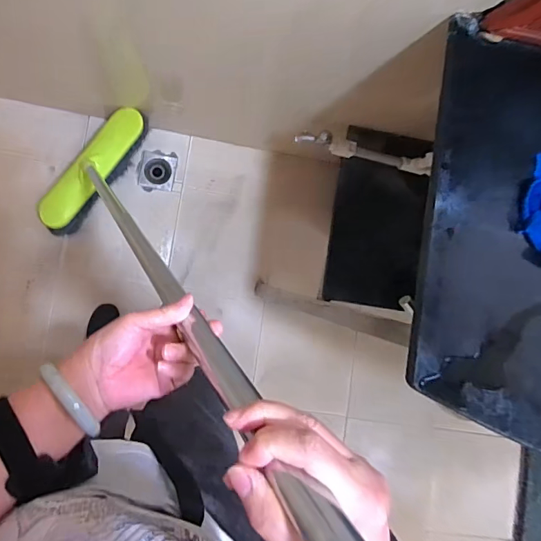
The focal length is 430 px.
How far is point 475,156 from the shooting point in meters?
0.574

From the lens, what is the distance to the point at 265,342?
146.1cm

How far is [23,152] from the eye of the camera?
3.537ft

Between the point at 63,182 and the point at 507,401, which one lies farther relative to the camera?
the point at 63,182

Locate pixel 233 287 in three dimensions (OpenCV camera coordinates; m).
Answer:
(-0.126, 0.039, 1.295)

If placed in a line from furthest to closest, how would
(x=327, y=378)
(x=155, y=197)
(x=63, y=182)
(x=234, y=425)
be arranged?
(x=327, y=378) → (x=155, y=197) → (x=63, y=182) → (x=234, y=425)

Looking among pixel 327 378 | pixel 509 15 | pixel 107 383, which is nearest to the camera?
pixel 107 383

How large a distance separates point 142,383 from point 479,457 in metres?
1.484

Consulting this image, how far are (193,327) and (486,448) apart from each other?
4.825 feet

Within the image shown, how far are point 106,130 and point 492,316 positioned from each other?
89.2 centimetres

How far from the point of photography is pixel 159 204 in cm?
121.6

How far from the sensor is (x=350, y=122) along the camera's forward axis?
93.6 centimetres

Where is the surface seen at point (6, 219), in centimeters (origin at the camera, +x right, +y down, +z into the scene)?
(-76.6, -14.6, 110.5)

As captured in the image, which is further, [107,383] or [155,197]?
[155,197]

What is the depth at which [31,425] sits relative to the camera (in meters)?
0.316

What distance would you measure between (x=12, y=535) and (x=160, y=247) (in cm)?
98.8

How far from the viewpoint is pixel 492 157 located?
581 millimetres

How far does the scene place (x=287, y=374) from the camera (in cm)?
146.9

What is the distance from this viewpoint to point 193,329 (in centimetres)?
37.0

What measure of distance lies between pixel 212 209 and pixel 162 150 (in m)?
0.228

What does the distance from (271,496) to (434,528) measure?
1.554 m

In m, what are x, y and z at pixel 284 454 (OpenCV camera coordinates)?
(0.002, 0.094, 0.250)

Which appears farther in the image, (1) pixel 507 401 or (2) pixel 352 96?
(2) pixel 352 96
